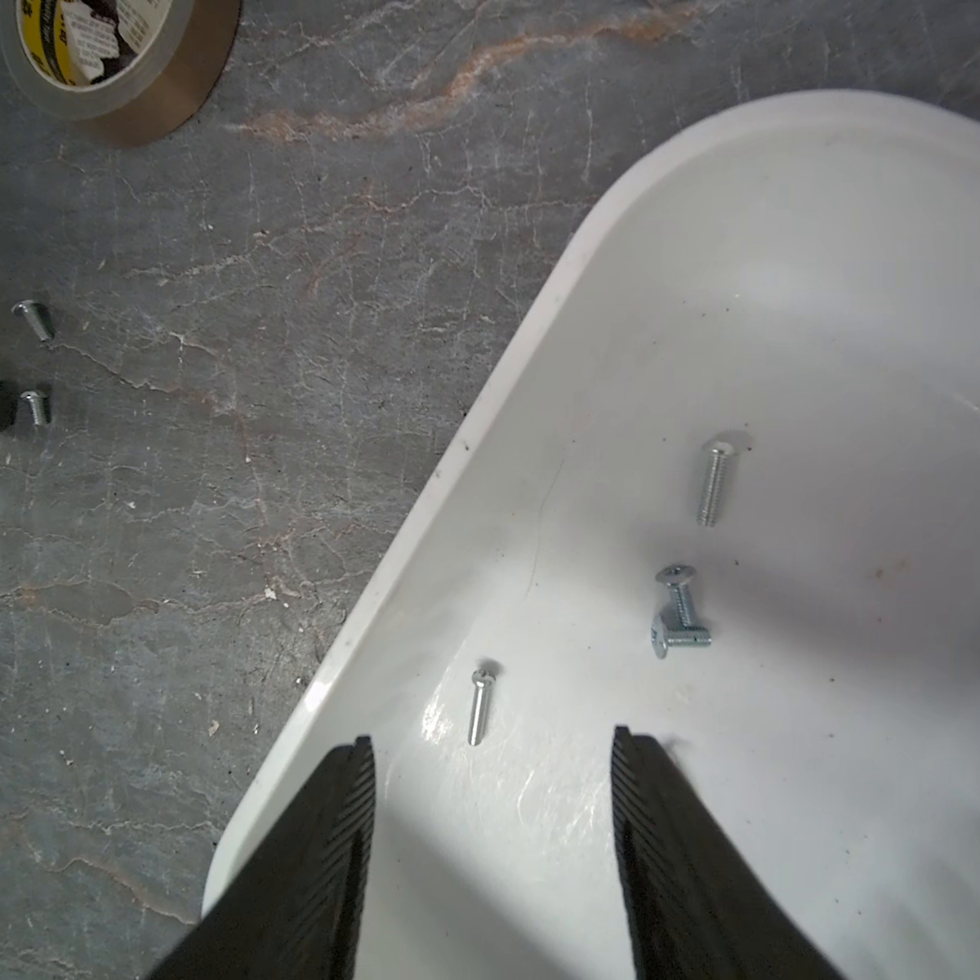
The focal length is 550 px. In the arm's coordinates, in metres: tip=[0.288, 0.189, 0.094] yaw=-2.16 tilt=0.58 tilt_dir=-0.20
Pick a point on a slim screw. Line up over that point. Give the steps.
Slim screw: at (479, 675)
Going straight down, the gripper lands at: (558, 663)
Error right in the picture ≈ -0.025 m
Error up in the picture ≈ -0.004 m
Picture right, in the arm's axes = (cos(yaw), sin(yaw)) = (cos(-2.16), sin(-2.16)) = (-0.556, -0.831)
Picture up, in the arm's axes = (-sin(yaw), cos(yaw)) = (0.831, -0.556)
Move = error right × picture right + error up × picture up = -0.025 × (-0.556, -0.831) + (-0.004) × (0.831, -0.556) = (0.011, 0.023) m
New position = tip + move = (0.288, 0.189) + (0.011, 0.023) = (0.299, 0.212) m
Length of the move = √(0.011² + 0.023²) = 0.025 m
Lined up before moving (within 0.02 m)? 0.025 ≥ 0.02, so no
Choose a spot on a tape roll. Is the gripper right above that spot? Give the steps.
Tape roll: at (141, 100)
Going straight down, the gripper lands at: (558, 663)
Error right in the picture ≈ -0.155 m
Error up in the picture ≈ 0.189 m
Picture right, in the arm's axes = (cos(yaw), sin(yaw)) = (cos(-2.16), sin(-2.16)) = (-0.556, -0.831)
Picture up, in the arm's axes = (-sin(yaw), cos(yaw)) = (0.831, -0.556)
Move = error right × picture right + error up × picture up = -0.155 × (-0.556, -0.831) + 0.189 × (0.831, -0.556) = (0.243, 0.024) m
New position = tip + move = (0.288, 0.189) + (0.243, 0.024) = (0.531, 0.213) m
Length of the move = √(0.243² + 0.024²) = 0.244 m
Lined up (within 0.02 m)? 0.244 ≥ 0.02, so no
